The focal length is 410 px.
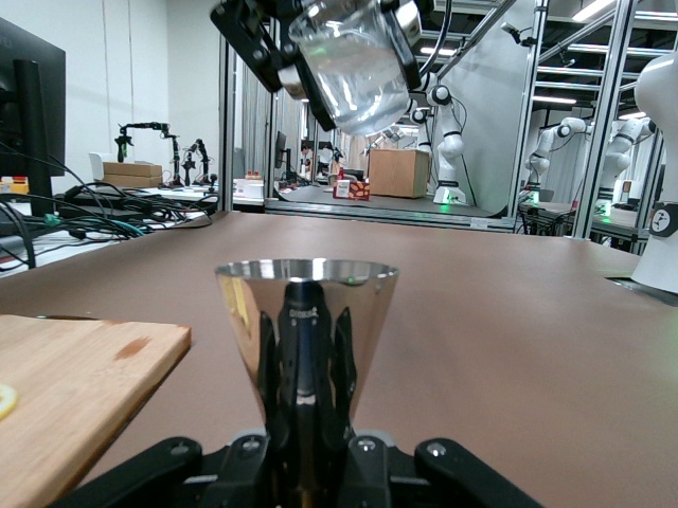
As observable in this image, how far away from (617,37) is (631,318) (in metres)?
1.070

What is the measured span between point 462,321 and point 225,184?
3.360 ft

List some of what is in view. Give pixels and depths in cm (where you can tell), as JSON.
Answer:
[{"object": "cup", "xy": [307, 319], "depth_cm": 10.0}, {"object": "beaker", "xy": [351, 59]}]

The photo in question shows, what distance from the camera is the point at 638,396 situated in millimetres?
335

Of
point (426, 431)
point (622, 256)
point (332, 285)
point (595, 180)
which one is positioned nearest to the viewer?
point (332, 285)

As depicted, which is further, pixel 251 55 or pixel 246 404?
pixel 251 55

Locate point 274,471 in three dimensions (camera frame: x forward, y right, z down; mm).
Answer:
(113, -19, 59)

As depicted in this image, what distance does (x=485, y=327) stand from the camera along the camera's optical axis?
0.468m

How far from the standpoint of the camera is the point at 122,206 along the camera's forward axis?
1037 millimetres

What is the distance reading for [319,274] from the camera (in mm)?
159

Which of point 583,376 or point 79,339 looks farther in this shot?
point 583,376

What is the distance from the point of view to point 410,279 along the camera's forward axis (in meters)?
0.657

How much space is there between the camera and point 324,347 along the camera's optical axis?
103 millimetres

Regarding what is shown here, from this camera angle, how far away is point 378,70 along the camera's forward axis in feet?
1.130

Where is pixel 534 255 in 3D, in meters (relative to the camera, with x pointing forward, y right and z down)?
(0.965, 0.453, -0.007)

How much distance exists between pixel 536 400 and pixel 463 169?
2.453 m

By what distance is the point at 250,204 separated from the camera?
1854 mm

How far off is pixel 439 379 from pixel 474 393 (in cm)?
3.0
